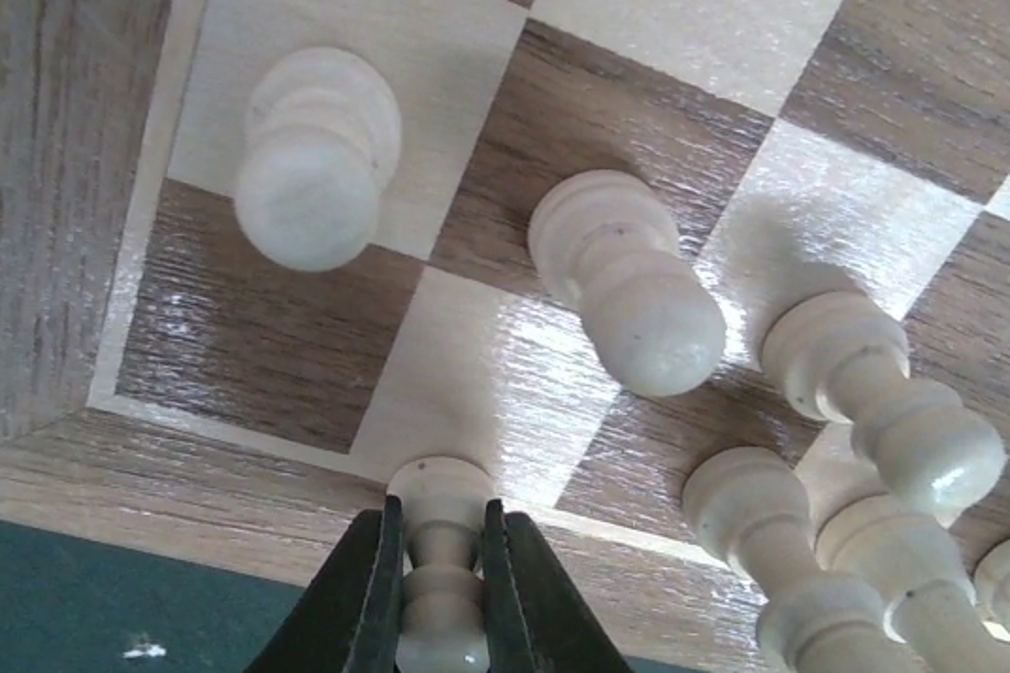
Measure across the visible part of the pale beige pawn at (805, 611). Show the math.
Actual size: about 1.3 cm
Opposite edges: (758, 639), (860, 579)
Size in pixels = sqrt((860 - 758)^2 + (639 - 579)^2) = 118 px
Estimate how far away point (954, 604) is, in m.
0.096
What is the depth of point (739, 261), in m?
0.090
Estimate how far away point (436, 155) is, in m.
0.081
